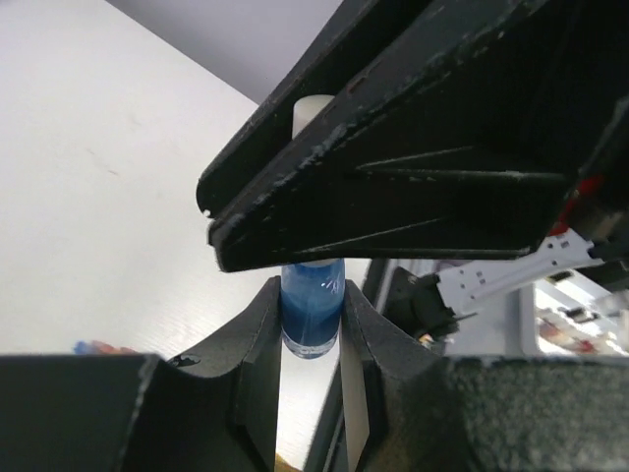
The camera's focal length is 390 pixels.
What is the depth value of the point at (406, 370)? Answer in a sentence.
It's about 6.8 centimeters away.
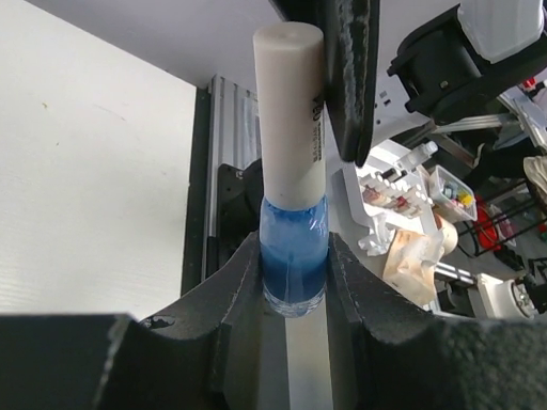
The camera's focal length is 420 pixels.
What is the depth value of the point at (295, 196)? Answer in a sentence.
It's about 10.8 centimeters away.
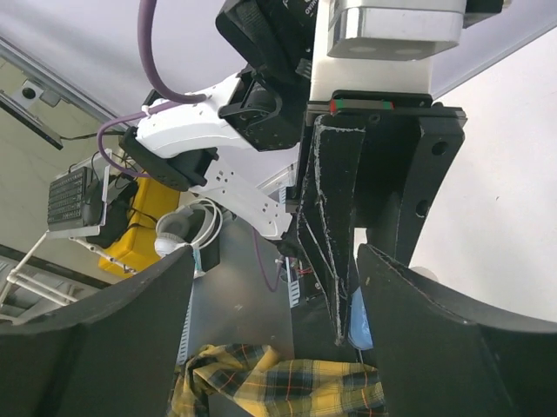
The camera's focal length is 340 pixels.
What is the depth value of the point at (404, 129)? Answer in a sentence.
It's about 16.5 centimeters away.
